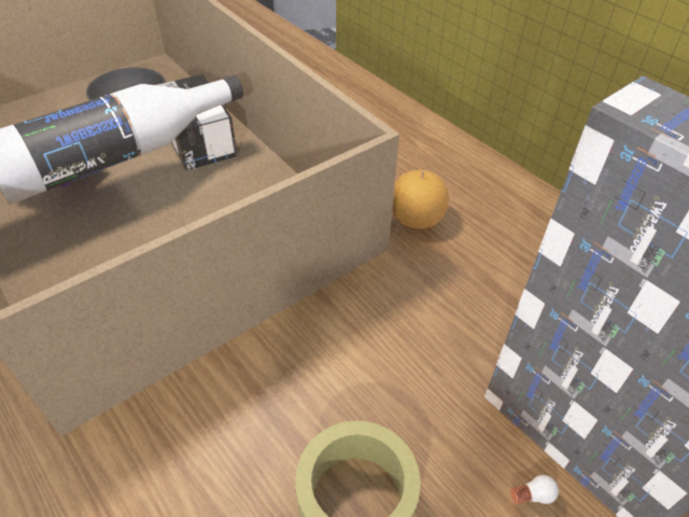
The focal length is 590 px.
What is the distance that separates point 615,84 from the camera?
958 millimetres

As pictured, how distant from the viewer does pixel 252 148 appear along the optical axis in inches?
33.31

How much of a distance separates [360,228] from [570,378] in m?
0.278

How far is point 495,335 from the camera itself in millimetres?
632

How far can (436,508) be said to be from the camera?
1.666ft

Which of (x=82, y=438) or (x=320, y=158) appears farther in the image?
(x=320, y=158)

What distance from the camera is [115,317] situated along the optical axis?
1.642 feet

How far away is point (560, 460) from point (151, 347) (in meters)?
0.392

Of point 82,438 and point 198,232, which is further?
point 82,438

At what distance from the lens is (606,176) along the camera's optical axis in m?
0.350

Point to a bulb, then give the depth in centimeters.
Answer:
[536, 491], 50.0 centimeters

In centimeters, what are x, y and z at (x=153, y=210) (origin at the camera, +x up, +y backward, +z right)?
(6.2, -75.5, -24.5)

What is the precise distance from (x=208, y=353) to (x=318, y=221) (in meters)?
0.180

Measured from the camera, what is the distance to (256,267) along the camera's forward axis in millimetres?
578

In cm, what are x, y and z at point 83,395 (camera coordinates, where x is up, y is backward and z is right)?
(-12.4, -53.5, -23.7)

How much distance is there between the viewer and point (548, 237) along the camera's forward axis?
41.1cm

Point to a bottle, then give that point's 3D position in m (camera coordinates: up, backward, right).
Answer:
[95, 135], at (0.135, -0.645, -0.273)

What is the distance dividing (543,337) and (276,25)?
86.5 centimetres
